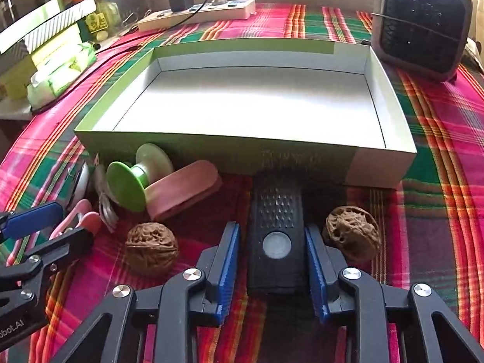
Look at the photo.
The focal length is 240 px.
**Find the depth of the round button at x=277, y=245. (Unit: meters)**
0.101 meters

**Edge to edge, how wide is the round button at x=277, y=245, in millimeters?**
13 millimeters

